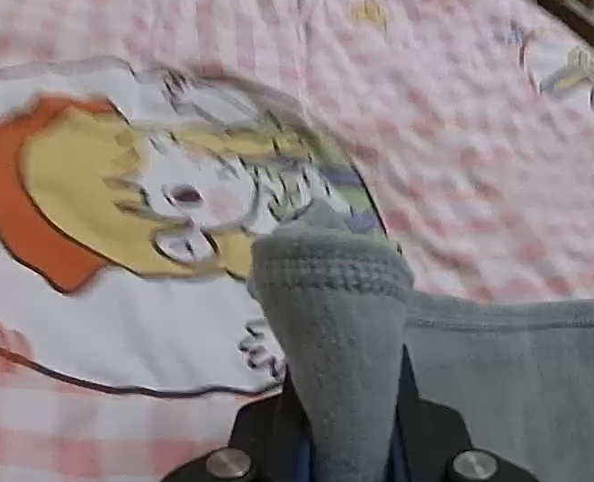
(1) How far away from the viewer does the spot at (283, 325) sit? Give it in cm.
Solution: 9.3
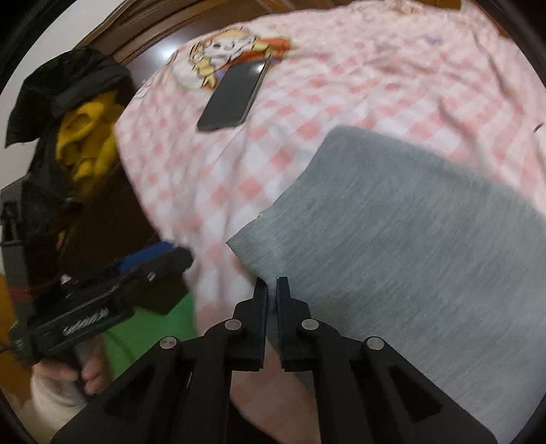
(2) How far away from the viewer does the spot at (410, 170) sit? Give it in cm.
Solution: 9.5
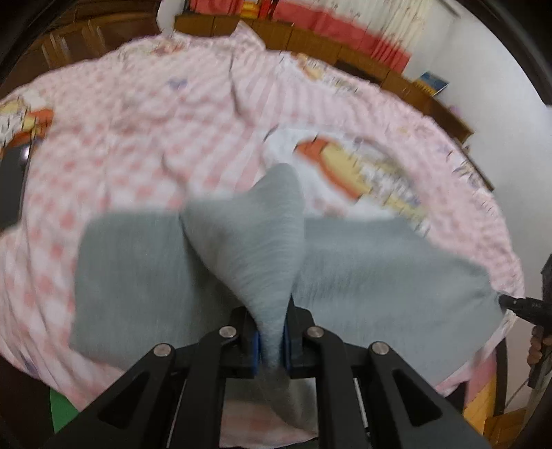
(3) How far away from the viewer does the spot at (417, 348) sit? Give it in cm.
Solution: 15.2
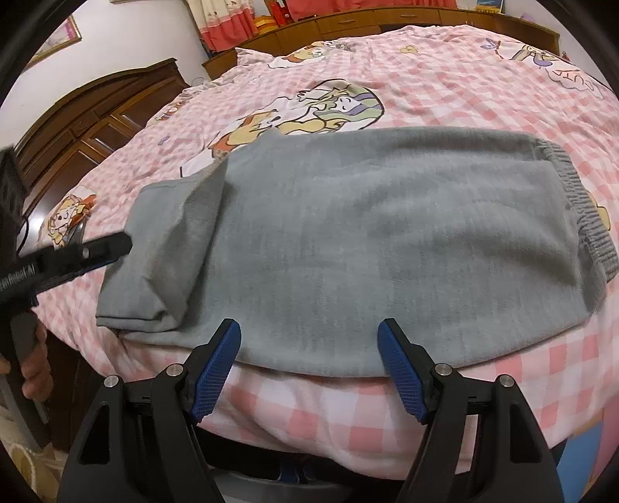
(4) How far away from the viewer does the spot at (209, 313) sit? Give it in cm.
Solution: 16.2
